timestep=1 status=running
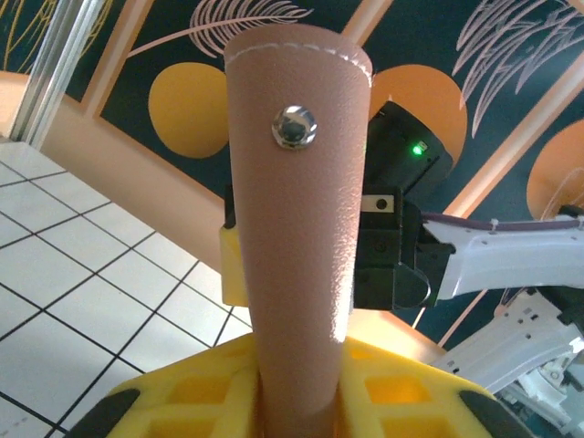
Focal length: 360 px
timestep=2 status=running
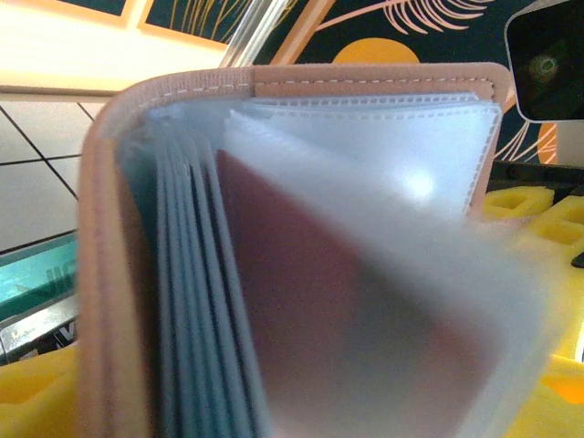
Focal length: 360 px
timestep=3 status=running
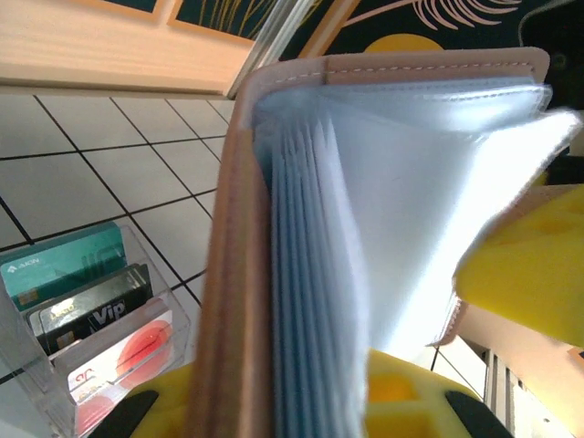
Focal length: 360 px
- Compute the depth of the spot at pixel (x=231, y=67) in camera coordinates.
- The estimated depth of the spot at pixel (x=231, y=67) from the camera is 732mm.
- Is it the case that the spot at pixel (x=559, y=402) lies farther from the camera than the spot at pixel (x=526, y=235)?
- Yes.
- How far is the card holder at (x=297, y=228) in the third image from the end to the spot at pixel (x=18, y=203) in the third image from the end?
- The segment joining the card holder at (x=297, y=228) in the third image from the end and the spot at pixel (x=18, y=203) in the third image from the end has a length of 626mm.
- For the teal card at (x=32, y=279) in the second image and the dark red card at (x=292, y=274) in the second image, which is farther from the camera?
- Of the teal card at (x=32, y=279) in the second image and the dark red card at (x=292, y=274) in the second image, the one sitting further away is the teal card.
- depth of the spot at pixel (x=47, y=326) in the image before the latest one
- The distance between the camera and the spot at pixel (x=47, y=326) in the image before the latest one comes out to 242mm.
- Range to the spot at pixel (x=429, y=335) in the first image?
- The spot at pixel (x=429, y=335) in the first image has a depth from the camera of 769mm.
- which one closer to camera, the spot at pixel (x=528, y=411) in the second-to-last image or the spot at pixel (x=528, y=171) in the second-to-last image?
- For the spot at pixel (x=528, y=411) in the second-to-last image versus the spot at pixel (x=528, y=171) in the second-to-last image, closer to the camera is the spot at pixel (x=528, y=411) in the second-to-last image.
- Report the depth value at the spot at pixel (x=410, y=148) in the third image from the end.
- By my estimate, the spot at pixel (x=410, y=148) in the third image from the end is 248mm from the camera.
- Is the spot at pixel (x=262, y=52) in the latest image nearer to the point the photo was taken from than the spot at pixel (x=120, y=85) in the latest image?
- No.
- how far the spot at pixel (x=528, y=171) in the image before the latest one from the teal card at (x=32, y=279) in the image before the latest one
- Straight-line distance, the spot at pixel (x=528, y=171) in the image before the latest one to the teal card at (x=32, y=279) in the image before the latest one: 299mm.
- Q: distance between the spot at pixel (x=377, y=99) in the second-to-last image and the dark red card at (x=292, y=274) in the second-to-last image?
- The vector from the spot at pixel (x=377, y=99) in the second-to-last image to the dark red card at (x=292, y=274) in the second-to-last image has a length of 55mm.
